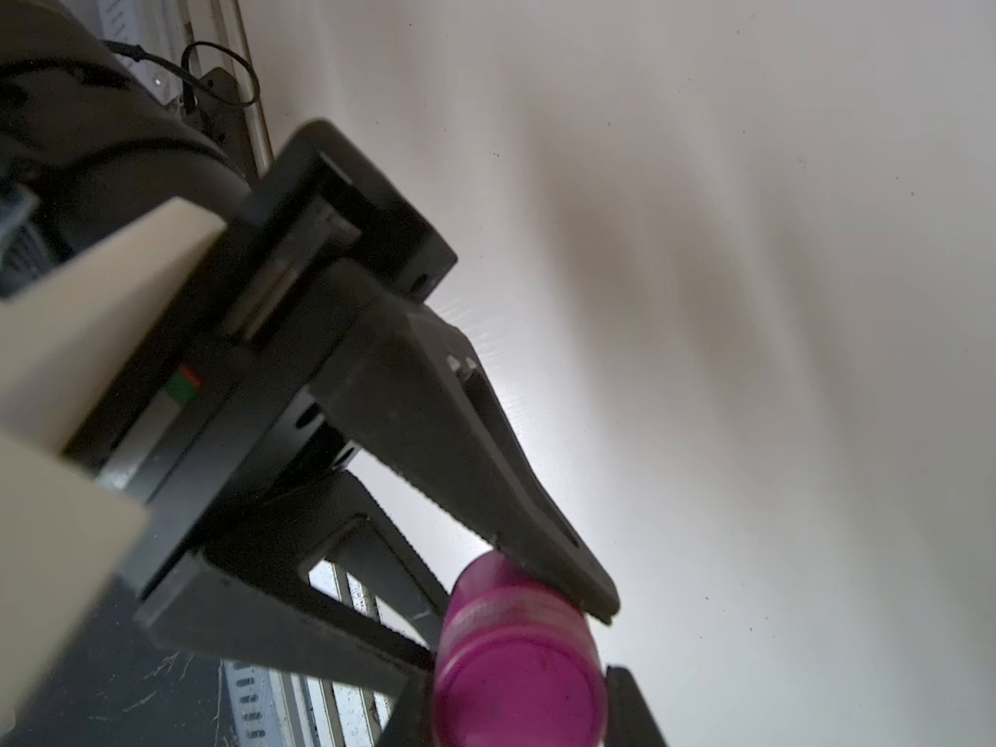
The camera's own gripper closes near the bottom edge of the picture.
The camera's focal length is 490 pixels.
How far do you have to raise or lower the gripper, in its own frame, to point straight at the magenta paint jar at [516, 681], in cm? Answer: 1.3 centimeters up
Quick one: lateral offset from the jaws to the magenta paint jar at [516, 681], in cm? Answer: 0.1 centimeters to the right
